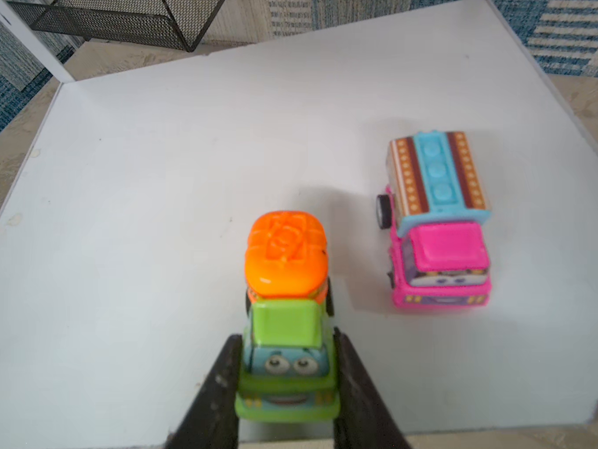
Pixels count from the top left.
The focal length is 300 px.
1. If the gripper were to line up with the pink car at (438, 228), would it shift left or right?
right
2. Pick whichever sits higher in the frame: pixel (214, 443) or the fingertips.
the fingertips
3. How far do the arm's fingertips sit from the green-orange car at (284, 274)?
approximately 3.0 centimetres
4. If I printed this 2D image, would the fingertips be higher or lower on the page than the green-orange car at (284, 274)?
lower
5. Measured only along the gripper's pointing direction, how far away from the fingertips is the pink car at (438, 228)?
approximately 1.1 centimetres
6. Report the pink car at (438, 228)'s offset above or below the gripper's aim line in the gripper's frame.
up by 3.8 centimetres
